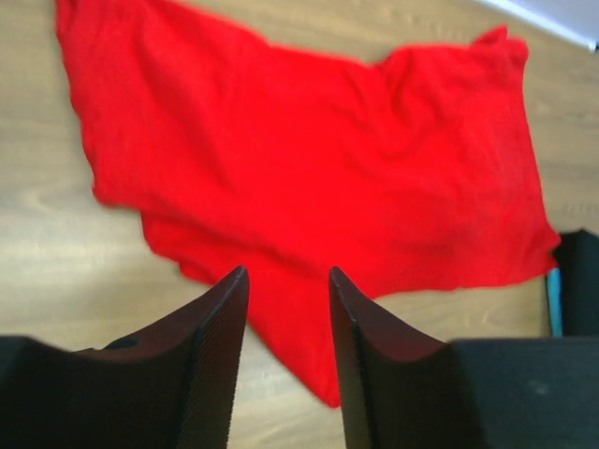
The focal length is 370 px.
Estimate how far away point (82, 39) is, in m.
0.284
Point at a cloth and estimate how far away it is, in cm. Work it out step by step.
Location: (290, 164)
Opposite edges: (287, 366), (313, 53)
Span in the image = √((313 - 287)² + (366 - 53)²) = 314 px
Real span ≈ 31.6 cm
Depth = focal length × real span / span in the image = 370 × 31.6 / 314 = 37.2 cm
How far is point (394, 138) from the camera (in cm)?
41.6
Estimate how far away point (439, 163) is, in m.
0.450
